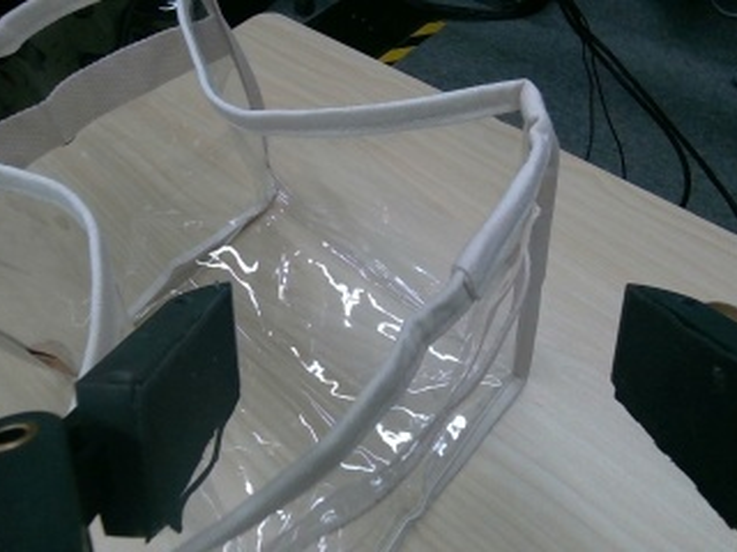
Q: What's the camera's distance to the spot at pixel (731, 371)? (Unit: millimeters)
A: 68 millimeters
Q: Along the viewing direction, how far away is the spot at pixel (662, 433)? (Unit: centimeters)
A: 8.2 centimeters
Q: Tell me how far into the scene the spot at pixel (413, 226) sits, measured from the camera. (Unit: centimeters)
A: 39.4 centimeters
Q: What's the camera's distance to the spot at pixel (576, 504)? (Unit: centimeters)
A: 28.1 centimeters
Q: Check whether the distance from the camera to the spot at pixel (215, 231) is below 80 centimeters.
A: yes
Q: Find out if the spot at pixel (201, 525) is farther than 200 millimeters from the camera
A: yes
